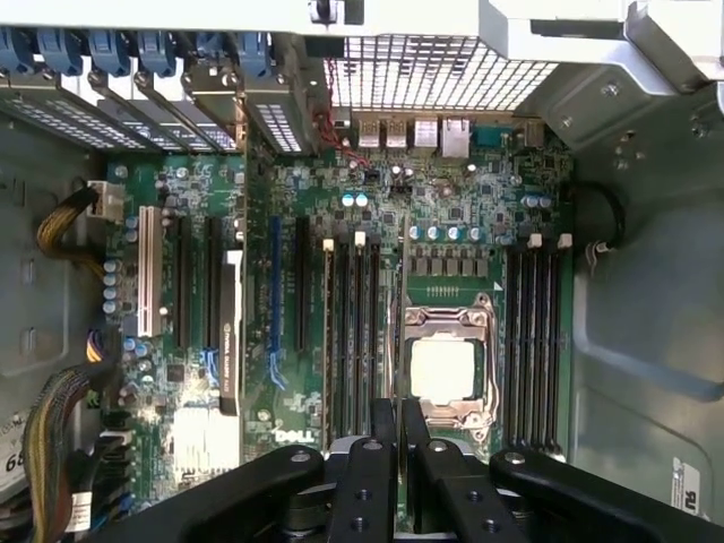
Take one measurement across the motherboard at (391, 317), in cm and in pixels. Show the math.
True size ≈ 31.7 cm
Edge pixels: (108, 319), (569, 317)
Apparent size = √((569 - 108)² + (319 - 317)²) = 461 px
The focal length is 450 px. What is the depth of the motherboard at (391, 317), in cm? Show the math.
Depth = focal length · true size / apparent size = 450 · 31.7 / 461 = 30.9 cm
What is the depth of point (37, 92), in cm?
19.7
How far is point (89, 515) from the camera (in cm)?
25.6
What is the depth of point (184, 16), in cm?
15.2
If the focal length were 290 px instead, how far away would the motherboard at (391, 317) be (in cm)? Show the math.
Depth = focal length · true size / apparent size = 290 · 31.7 / 461 = 19.9 cm
